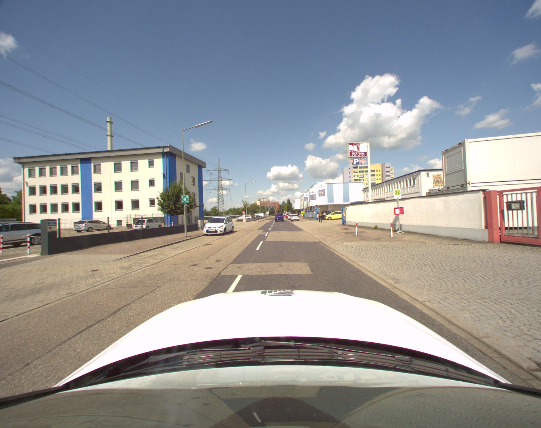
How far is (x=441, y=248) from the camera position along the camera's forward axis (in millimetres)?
7596

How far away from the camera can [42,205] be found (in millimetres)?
34594

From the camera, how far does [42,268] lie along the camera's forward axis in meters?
7.47

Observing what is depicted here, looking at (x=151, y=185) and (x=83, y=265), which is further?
(x=151, y=185)

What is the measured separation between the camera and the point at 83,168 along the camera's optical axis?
33654 millimetres

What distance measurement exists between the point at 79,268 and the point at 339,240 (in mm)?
11446

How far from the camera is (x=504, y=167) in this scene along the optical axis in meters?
12.1

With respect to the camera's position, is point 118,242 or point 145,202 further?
point 145,202

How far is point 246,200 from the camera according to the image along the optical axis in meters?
45.2

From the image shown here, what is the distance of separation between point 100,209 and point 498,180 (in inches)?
2058

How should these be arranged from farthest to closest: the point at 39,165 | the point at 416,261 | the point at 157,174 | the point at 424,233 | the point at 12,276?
the point at 39,165 > the point at 157,174 > the point at 424,233 > the point at 12,276 > the point at 416,261

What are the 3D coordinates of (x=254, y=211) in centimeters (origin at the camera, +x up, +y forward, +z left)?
(76, 6513, 511)

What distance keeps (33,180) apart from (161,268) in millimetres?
46231

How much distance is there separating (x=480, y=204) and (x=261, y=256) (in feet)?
29.9

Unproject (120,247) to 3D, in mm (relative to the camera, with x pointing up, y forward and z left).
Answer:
(-1805, 11179, 8096)

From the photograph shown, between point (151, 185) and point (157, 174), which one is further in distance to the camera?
point (151, 185)

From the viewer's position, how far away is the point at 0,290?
17.2 feet

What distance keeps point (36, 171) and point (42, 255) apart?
38.7m

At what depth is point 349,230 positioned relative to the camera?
15.7 meters

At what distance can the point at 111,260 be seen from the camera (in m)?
8.47

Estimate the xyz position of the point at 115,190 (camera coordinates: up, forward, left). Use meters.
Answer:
(3.75, 33.08, 24.72)

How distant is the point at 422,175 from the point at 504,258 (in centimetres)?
3550

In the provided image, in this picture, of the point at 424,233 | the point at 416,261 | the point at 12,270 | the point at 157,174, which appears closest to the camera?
the point at 416,261
